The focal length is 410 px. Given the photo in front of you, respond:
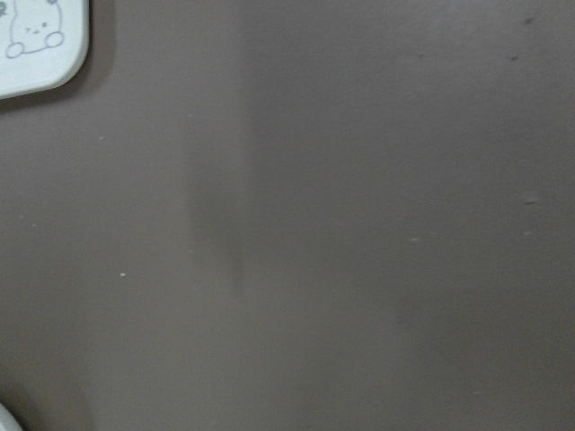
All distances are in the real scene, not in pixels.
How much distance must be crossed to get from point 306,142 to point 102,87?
0.157 meters

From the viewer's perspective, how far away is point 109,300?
28.8 cm

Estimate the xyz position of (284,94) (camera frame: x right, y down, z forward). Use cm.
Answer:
(-0.2, -7.2, 25.0)

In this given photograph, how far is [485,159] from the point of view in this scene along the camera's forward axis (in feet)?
0.701

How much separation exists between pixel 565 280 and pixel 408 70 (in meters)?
0.133

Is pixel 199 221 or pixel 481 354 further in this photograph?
pixel 199 221

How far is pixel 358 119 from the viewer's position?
235 millimetres

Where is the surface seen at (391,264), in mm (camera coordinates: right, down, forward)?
(57, 28, 228)

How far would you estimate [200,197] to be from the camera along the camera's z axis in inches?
10.49

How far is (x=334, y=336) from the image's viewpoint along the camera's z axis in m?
0.237

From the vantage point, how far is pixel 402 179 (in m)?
0.227

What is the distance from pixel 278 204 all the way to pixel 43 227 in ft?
0.612

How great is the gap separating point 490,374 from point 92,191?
0.899ft

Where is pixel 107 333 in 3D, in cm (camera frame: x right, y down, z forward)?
(-12.6, 8.4, 28.9)

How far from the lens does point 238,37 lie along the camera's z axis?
0.260 meters

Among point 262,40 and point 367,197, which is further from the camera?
point 262,40

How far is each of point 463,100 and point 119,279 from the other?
24.3cm

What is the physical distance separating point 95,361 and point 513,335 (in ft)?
0.872

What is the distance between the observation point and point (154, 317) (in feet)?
0.907

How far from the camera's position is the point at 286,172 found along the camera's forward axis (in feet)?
0.814

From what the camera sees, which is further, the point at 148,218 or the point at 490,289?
the point at 148,218

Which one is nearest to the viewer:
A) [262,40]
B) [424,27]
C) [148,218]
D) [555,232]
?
[555,232]

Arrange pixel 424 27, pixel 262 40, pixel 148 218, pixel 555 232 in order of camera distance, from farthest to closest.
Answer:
pixel 148 218 > pixel 262 40 > pixel 424 27 > pixel 555 232
